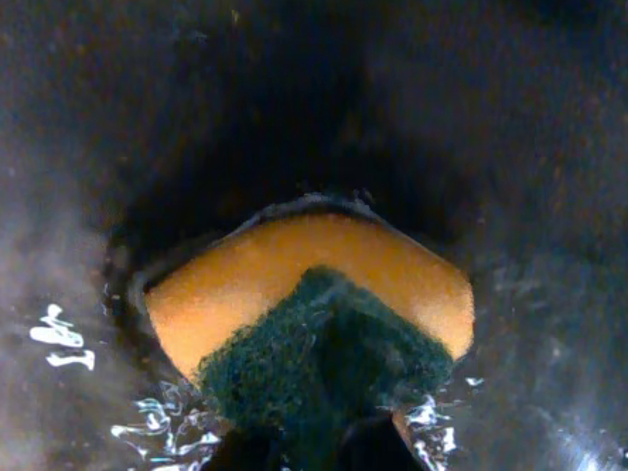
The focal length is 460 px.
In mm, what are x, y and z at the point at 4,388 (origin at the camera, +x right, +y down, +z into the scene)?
(-63, 31, 93)

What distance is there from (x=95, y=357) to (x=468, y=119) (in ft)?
0.282

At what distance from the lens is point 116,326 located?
88mm

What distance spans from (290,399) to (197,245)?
0.105 ft

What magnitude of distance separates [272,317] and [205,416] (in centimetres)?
3.9

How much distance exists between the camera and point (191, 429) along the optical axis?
0.098 m

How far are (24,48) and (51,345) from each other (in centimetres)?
5.5

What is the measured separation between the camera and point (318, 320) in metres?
0.070

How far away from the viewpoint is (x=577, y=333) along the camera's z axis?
102 millimetres

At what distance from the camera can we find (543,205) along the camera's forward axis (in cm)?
9.1

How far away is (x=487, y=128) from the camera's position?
85 mm

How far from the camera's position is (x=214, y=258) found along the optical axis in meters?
0.075

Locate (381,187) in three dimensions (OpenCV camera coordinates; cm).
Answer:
(1.2, -0.9, 8.4)

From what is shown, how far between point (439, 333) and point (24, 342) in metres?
0.079

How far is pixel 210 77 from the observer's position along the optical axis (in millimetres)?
77

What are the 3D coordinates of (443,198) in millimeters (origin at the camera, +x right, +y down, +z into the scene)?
(24, -7, 87)

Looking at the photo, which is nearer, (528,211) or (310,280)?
(310,280)

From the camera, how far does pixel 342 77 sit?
79 millimetres
